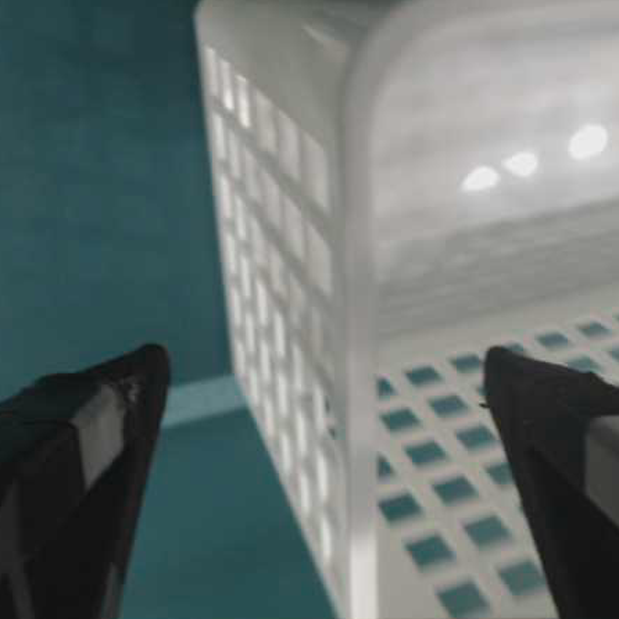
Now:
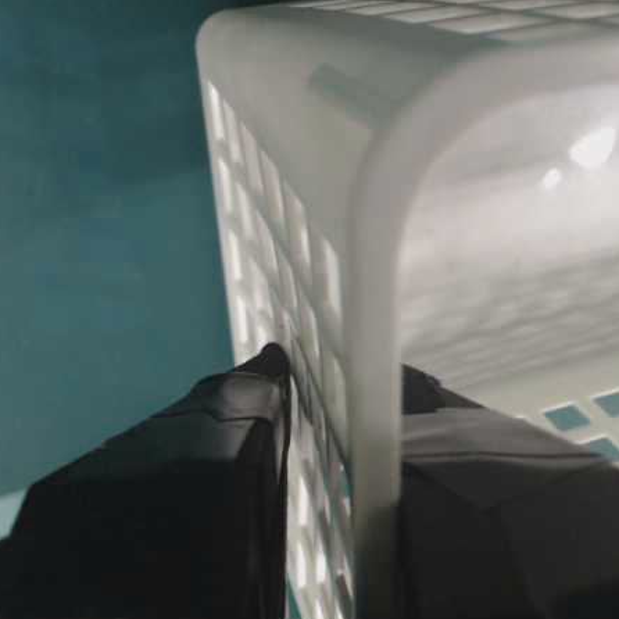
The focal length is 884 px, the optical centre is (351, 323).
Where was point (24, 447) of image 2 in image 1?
hidden
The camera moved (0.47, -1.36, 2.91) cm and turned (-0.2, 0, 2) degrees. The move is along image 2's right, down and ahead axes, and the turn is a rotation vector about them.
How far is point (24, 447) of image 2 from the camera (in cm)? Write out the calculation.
Same point in image 1: hidden, so can't triangulate
Estimated depth ≈ 22.2 cm
